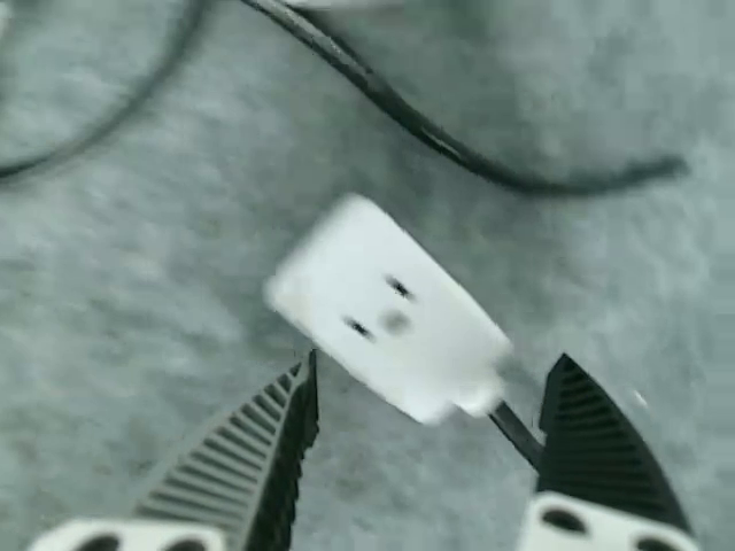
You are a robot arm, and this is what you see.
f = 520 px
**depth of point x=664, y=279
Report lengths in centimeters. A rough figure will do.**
14

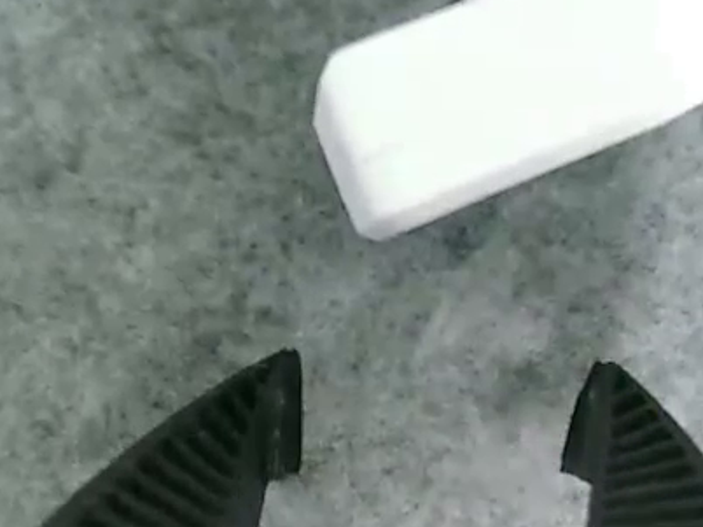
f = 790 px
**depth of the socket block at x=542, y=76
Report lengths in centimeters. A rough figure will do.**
9

